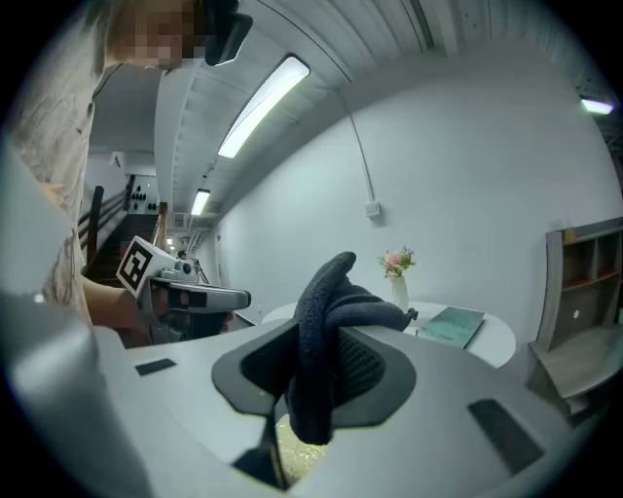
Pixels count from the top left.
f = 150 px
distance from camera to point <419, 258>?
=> Approximately 71.0 cm.
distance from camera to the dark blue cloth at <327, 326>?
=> Approximately 9.1 cm.
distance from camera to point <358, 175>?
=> Approximately 93.3 cm.
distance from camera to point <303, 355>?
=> Approximately 8.9 cm.
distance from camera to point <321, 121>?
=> Approximately 112.5 cm.
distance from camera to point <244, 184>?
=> Approximately 218.0 cm.
